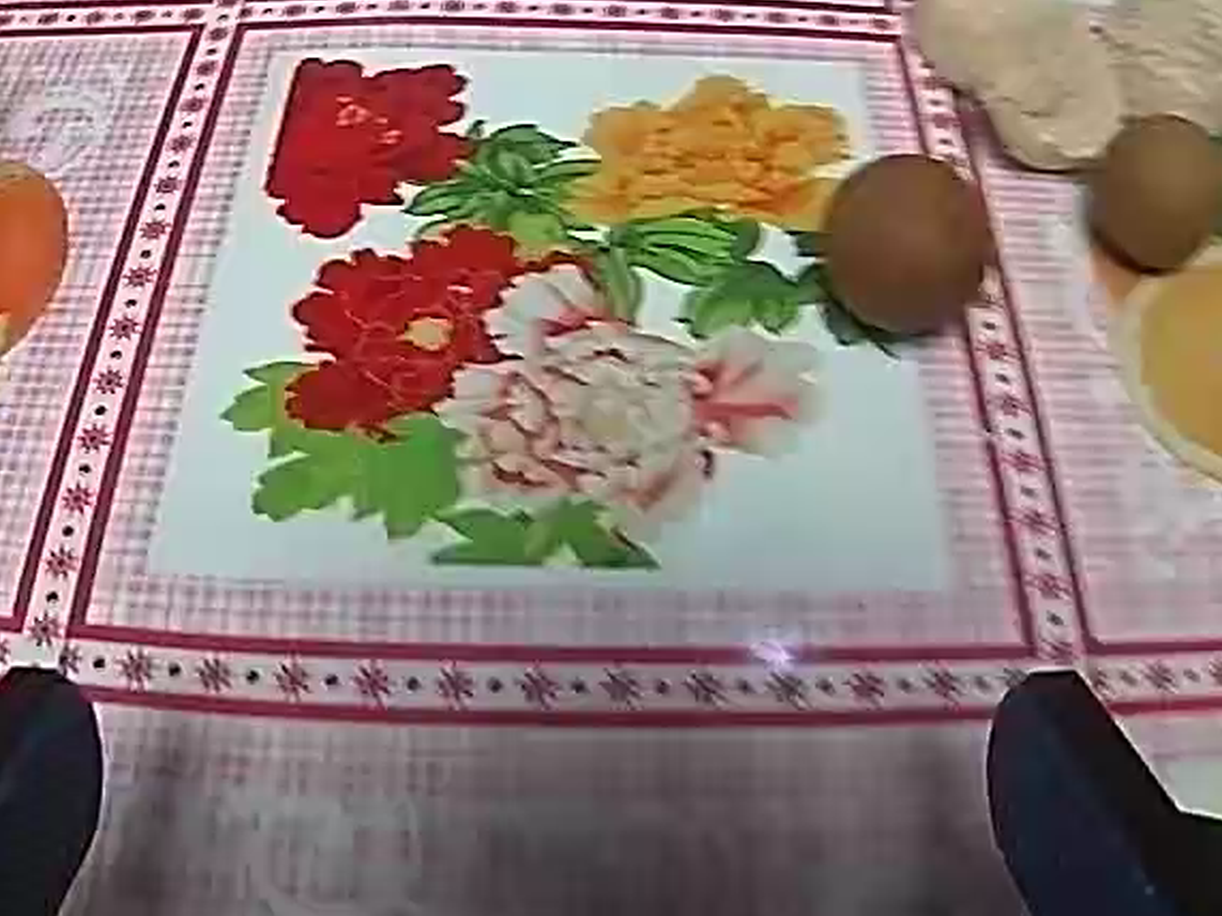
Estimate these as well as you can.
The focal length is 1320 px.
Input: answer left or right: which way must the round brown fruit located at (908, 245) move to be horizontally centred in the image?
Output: Left.
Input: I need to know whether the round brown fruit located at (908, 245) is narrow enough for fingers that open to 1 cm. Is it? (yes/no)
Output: No.
